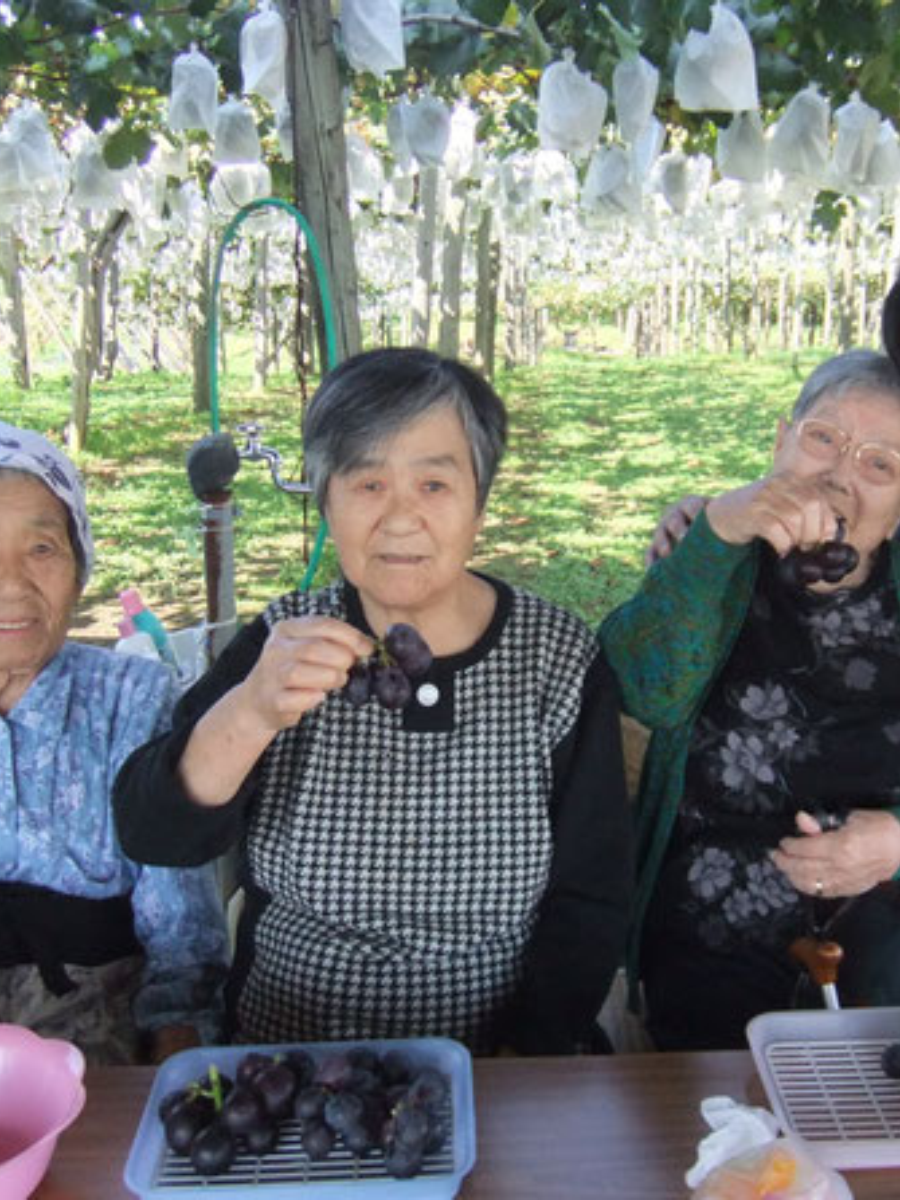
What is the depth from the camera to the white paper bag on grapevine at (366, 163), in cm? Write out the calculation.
Edge pixels: (360, 135), (365, 201)
Physical span across the line of sight: about 22.8 cm
Span in the image = sqrt((365 - 360)^2 + (201 - 135)^2) = 66 px
Focal length: about 1100 px
Distance from the camera = focal length * physical span / span in the image = 1100 * 22.8 / 66 = 380.0 cm
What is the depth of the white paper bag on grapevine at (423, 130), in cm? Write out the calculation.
Edge pixels: (424, 94), (424, 165)
Physical span across the line of sight: about 20.1 cm
Span in the image = 165 - 94 = 71 px
Distance from the camera = focal length * physical span / span in the image = 1100 * 20.1 / 71 = 311.4 cm
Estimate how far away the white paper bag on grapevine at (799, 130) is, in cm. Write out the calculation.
Edge pixels: (805, 88), (803, 184)
Physical span across the line of sight: about 25.0 cm
Span in the image = sqrt((805 - 803)^2 + (184 - 88)^2) = 96 px
Distance from the camera = focal length * physical span / span in the image = 1100 * 25.0 / 96 = 286.5 cm
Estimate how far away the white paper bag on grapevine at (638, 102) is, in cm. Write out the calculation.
Edge pixels: (636, 53), (632, 141)
Physical span across the line of sight: about 20.8 cm
Span in the image = sqrt((636 - 632)^2 + (141 - 53)^2) = 88 px
Distance from the camera = focal length * physical span / span in the image = 1100 * 20.8 / 88 = 260.0 cm
